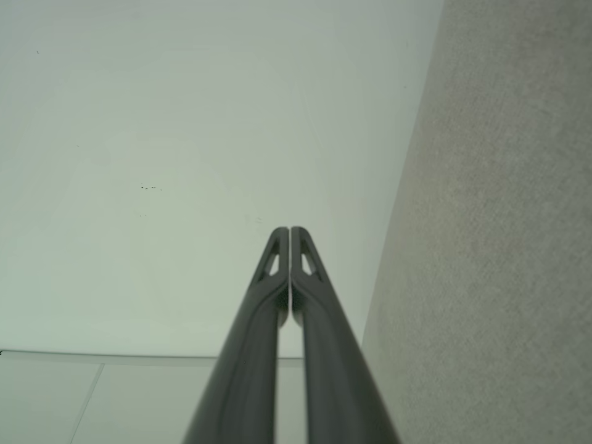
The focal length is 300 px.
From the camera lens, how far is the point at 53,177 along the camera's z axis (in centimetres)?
64.9

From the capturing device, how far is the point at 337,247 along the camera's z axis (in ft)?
2.517

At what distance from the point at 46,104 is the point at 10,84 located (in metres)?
0.072

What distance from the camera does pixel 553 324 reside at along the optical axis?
0.158m

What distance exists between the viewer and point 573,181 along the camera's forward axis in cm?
14.5

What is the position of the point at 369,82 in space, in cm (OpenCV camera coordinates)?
(13.2, -24.9, 53.5)

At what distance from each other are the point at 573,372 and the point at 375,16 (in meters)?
0.523

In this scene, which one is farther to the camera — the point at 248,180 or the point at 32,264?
the point at 32,264

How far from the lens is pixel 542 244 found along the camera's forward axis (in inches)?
6.43

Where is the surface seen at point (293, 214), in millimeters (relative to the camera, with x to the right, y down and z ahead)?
(-5, -18, 707)

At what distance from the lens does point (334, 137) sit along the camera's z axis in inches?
23.45

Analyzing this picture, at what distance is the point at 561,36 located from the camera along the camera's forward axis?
0.147 metres

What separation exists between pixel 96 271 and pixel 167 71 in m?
0.595

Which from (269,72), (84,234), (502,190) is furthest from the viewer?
(84,234)

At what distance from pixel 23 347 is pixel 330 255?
116.5 cm

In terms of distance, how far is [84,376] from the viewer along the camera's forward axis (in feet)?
2.822

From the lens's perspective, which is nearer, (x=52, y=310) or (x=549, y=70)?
(x=549, y=70)

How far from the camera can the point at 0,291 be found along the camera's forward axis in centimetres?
86.5

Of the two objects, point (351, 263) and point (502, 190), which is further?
point (351, 263)

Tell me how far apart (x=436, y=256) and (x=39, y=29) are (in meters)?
0.711

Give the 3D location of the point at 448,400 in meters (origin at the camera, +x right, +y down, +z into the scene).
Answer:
(0.133, 0.155, 0.261)

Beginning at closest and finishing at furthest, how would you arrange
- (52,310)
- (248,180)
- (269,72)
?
(269,72) < (248,180) < (52,310)

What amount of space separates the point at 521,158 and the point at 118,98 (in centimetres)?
63.6
